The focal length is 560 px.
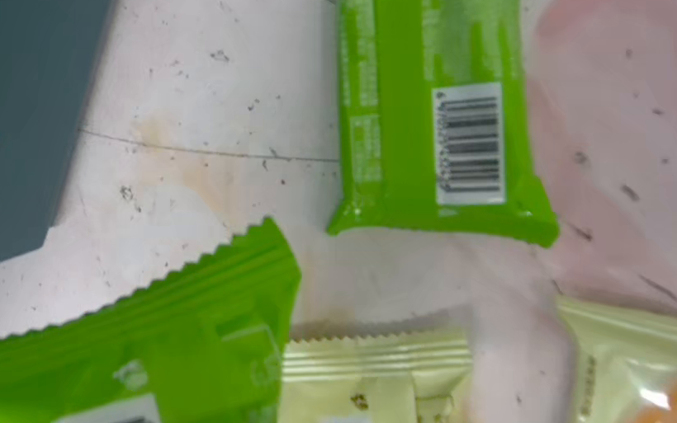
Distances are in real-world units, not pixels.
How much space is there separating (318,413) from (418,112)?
8.0 cm

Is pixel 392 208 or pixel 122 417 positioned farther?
pixel 392 208

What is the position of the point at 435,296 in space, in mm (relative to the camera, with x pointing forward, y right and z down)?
(169, 24, 22)

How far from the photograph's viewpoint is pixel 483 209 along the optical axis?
0.151 metres

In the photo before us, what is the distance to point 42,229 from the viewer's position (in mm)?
162

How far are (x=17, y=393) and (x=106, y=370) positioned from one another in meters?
0.012

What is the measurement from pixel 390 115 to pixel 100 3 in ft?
0.290

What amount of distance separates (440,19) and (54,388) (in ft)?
0.392

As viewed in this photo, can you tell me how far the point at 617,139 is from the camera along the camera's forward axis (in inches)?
6.39

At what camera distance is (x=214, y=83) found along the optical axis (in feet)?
0.544

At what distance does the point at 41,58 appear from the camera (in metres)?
0.132

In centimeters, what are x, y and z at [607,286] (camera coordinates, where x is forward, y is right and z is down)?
(16.6, 6.2, 1.7)

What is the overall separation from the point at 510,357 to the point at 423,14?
8.7 centimetres

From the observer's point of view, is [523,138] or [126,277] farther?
[126,277]

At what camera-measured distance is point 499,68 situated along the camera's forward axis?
147mm

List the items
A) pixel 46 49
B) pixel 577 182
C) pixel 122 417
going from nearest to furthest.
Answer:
1. pixel 122 417
2. pixel 46 49
3. pixel 577 182

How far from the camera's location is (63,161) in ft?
0.532

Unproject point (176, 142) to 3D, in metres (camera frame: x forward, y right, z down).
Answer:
(0.168, -0.051, -0.021)

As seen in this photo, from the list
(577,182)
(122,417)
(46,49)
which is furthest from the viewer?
(577,182)

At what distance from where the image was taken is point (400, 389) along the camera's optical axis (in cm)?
16.2

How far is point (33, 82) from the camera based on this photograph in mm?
131

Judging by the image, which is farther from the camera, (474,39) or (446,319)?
(446,319)
